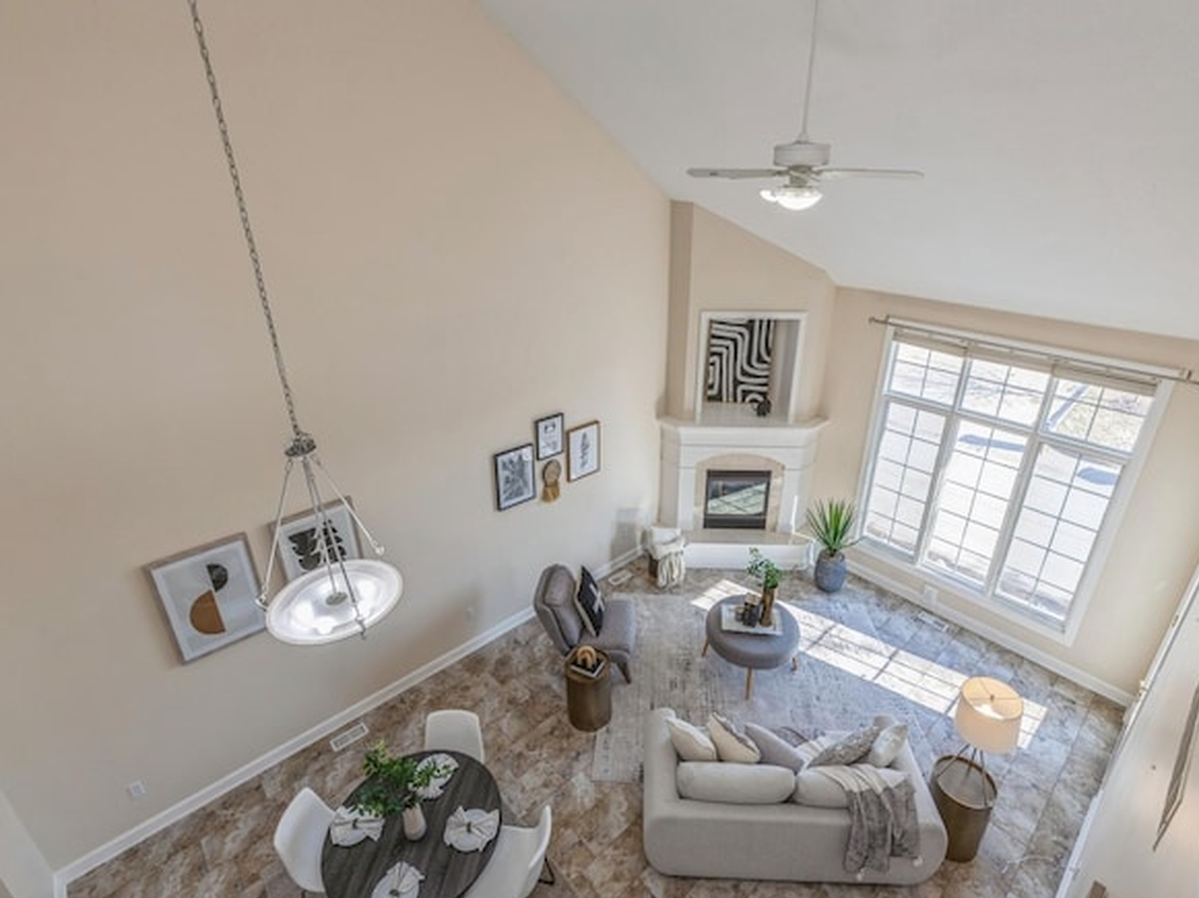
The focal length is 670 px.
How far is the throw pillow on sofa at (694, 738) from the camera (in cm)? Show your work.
Edge pixels: (666, 718), (717, 760)
Real span: about 43.8 cm
Span in pixels = sqrt((717 - 666)^2 + (760 - 718)^2) = 66 px
Distance from the camera = focal length * real span / span in pixels = 670 * 43.8 / 66 = 444.6 cm
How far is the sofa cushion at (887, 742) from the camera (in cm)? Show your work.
Edge pixels: (900, 723), (875, 767)
Real span: about 32.8 cm
Span in pixels = sqrt((900 - 875)^2 + (767 - 723)^2) = 51 px
Distance from the camera = focal length * real span / span in pixels = 670 * 32.8 / 51 = 430.9 cm
